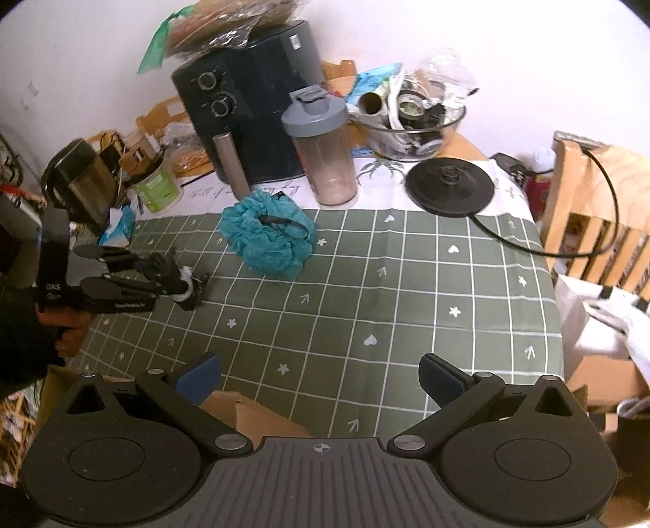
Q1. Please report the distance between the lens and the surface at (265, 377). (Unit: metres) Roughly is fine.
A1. roughly 0.33 m

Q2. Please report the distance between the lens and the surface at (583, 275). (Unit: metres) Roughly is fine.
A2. roughly 0.38 m

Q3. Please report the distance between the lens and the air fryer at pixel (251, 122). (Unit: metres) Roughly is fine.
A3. roughly 0.43 m

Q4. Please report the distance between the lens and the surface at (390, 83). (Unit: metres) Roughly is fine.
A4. roughly 0.37 m

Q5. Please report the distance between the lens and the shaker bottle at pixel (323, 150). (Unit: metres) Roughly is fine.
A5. roughly 0.37 m

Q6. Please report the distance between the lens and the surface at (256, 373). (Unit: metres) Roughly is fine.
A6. roughly 0.34 m

